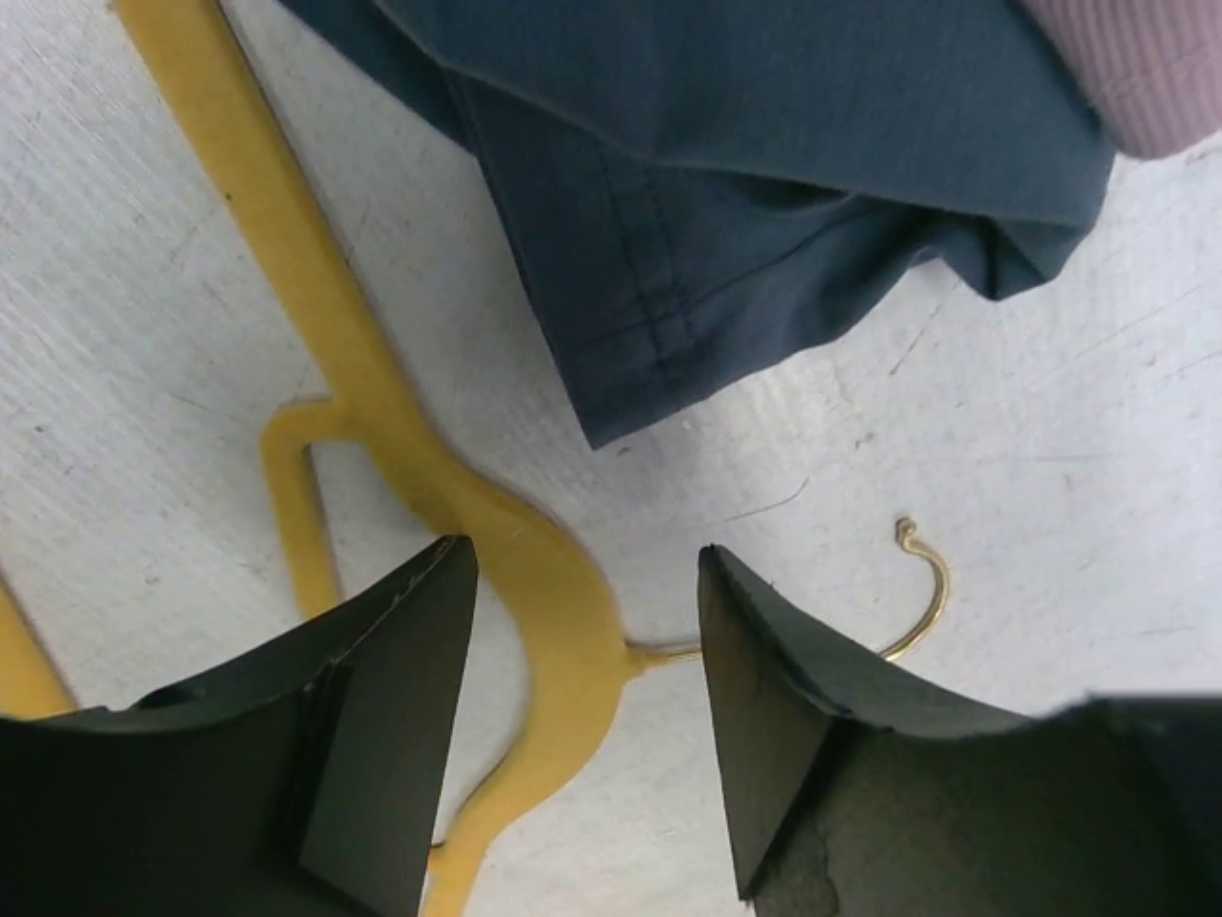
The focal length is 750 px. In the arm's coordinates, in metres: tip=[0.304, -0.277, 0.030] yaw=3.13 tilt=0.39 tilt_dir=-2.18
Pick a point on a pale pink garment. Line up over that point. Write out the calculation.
Pale pink garment: at (1142, 58)
Where the gripper would land: (570, 514)
Error right in the image ≈ 0.065 m
Error up in the image ≈ 0.088 m
Image right, in the arm's axes = (cos(yaw), sin(yaw)) = (cos(3.13), sin(3.13)) = (-1.000, 0.012)
Image up, in the arm's axes = (-sin(yaw), cos(yaw)) = (-0.012, -1.000)
Move = error right × image right + error up × image up = 0.065 × (-1.000, 0.012) + 0.088 × (-0.012, -1.000) = (-0.066, -0.087) m
Target = tip + move = (0.304, -0.277) + (-0.066, -0.087) = (0.238, -0.364) m
Length of the move = √((-0.066)² + (-0.087)²) = 0.109 m
Lined up to begin with (within 0.02 m)? 0.109 ≥ 0.02, so no
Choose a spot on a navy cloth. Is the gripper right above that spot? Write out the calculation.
Navy cloth: at (642, 138)
Where the gripper would land: (570, 514)
Error right in the image ≈ 0.006 m
Error up in the image ≈ 0.080 m
Image right, in the arm's axes = (cos(yaw), sin(yaw)) = (cos(3.13), sin(3.13)) = (-1.000, 0.012)
Image up, in the arm's axes = (-sin(yaw), cos(yaw)) = (-0.012, -1.000)
Move = error right × image right + error up × image up = 0.006 × (-1.000, 0.012) + 0.080 × (-0.012, -1.000) = (-0.007, -0.080) m
Target = tip + move = (0.304, -0.277) + (-0.007, -0.080) = (0.297, -0.357) m
Length of the move = √((-0.007)² + (-0.080)²) = 0.080 m
Lined up (within 0.02 m)? 0.080 ≥ 0.02, so no
